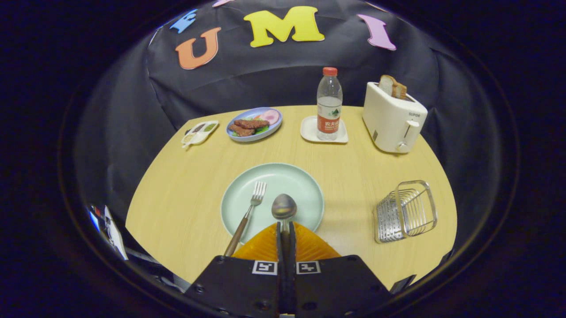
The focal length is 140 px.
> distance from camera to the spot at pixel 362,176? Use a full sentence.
Looking through the camera, the spot at pixel 362,176 is about 29.7 cm away.
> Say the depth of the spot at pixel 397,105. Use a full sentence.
Relative to the camera, the spot at pixel 397,105 sits at a depth of 21.4 cm.
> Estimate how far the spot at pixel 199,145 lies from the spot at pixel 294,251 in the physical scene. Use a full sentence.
distance from the spot at pixel 294,251 to the spot at pixel 199,145 is roughly 52.8 cm
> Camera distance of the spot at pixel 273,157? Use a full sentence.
Relative to the camera, the spot at pixel 273,157 sits at a depth of 37.6 cm.
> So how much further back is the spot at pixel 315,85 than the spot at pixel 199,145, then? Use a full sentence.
Along the viewing axis, the spot at pixel 315,85 lies beyond the spot at pixel 199,145 by 10.5 cm.
